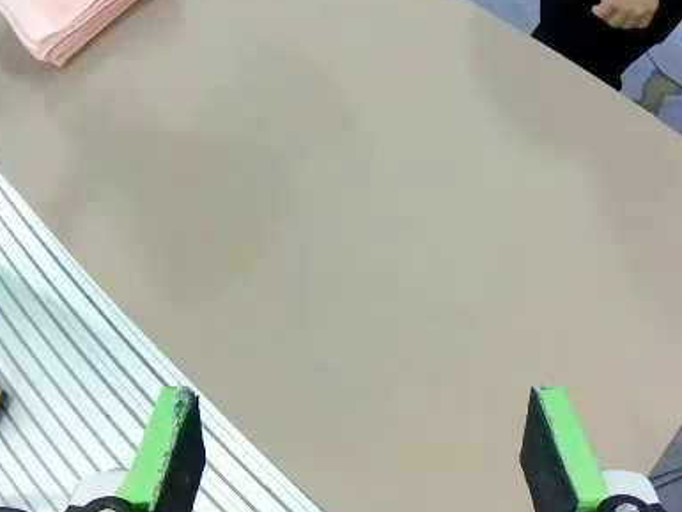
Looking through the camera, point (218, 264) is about 71 cm away.
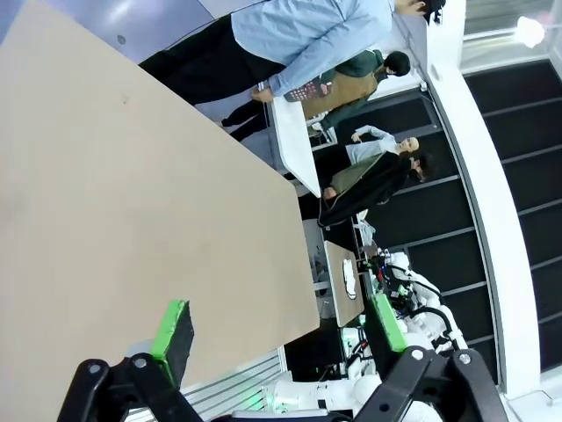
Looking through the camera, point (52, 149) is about 34 cm away.
